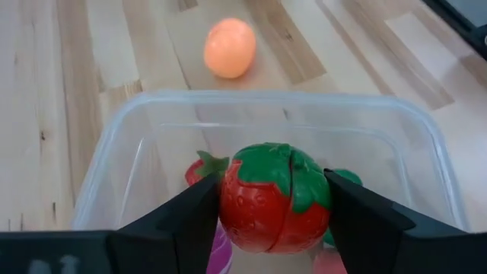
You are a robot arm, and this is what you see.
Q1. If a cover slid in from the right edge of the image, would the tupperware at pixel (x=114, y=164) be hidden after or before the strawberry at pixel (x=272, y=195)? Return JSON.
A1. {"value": "after"}

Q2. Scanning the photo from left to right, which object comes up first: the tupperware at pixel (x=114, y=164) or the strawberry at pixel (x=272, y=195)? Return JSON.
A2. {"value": "the tupperware"}

